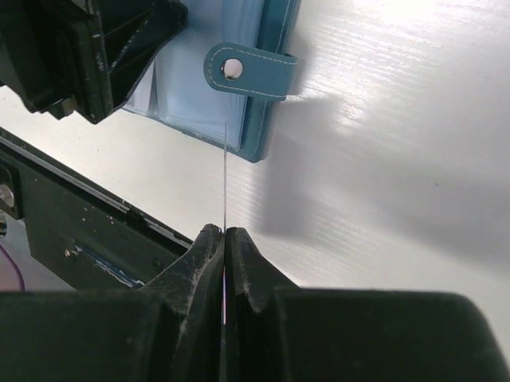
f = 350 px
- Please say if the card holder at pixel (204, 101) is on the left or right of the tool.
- Left, no doubt.
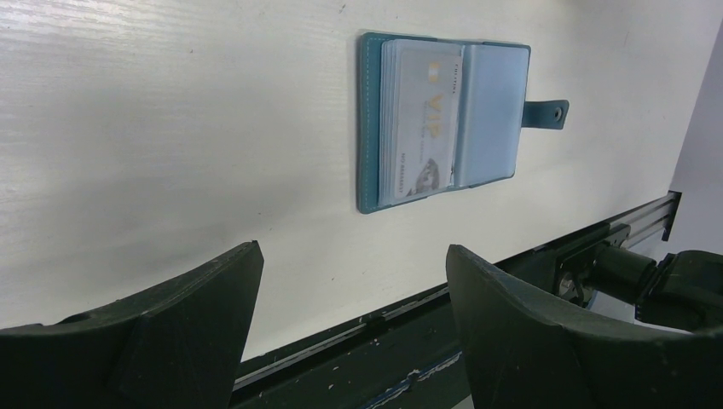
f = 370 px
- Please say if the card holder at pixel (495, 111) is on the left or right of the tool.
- Right, no doubt.
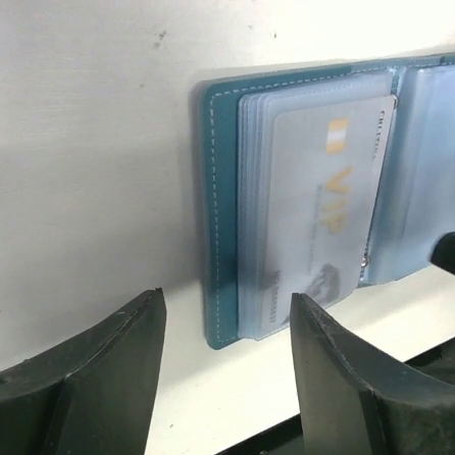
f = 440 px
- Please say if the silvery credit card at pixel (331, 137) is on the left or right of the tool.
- Right, no doubt.
